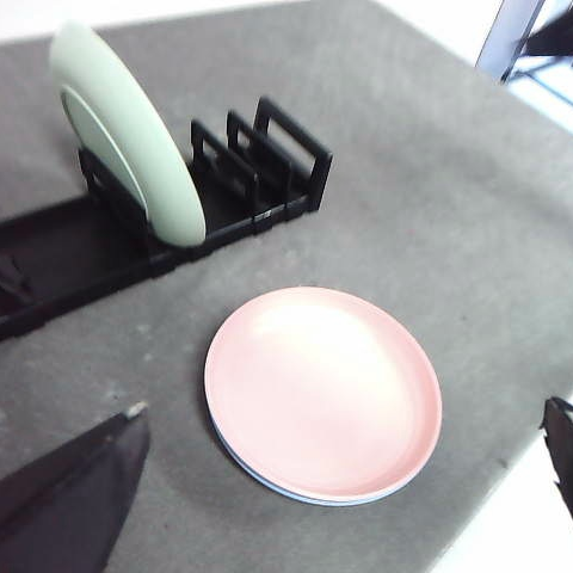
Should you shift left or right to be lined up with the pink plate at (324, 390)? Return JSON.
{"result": "left"}
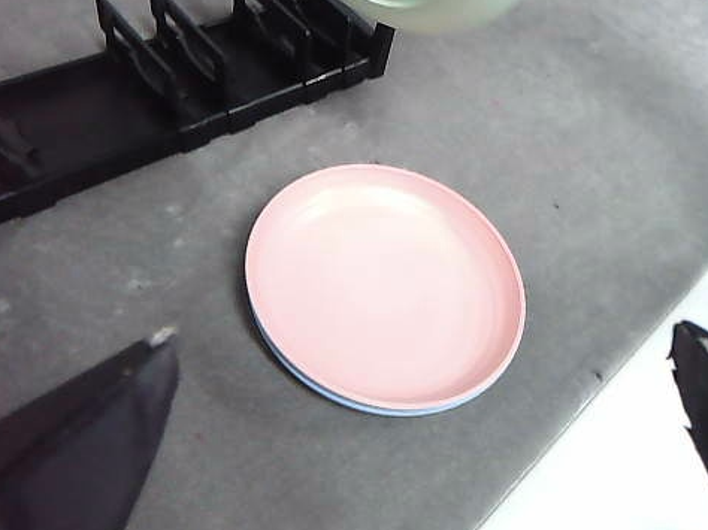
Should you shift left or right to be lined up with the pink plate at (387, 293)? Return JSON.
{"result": "left"}
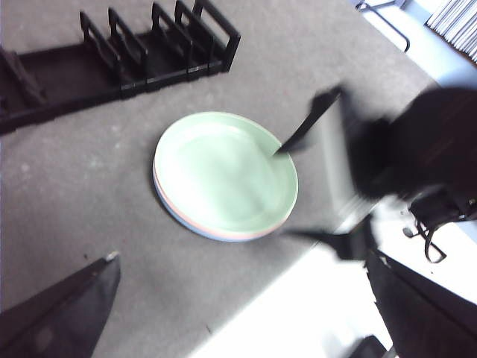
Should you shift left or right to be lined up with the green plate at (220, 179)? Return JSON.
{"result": "left"}
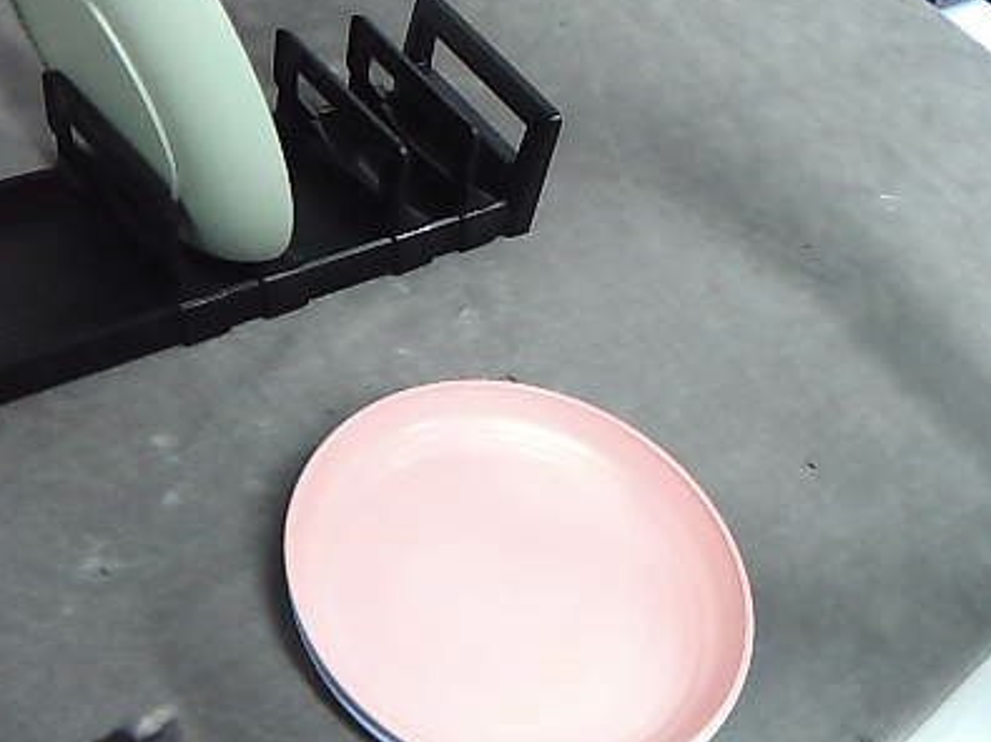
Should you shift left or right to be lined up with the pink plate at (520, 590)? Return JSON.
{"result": "left"}
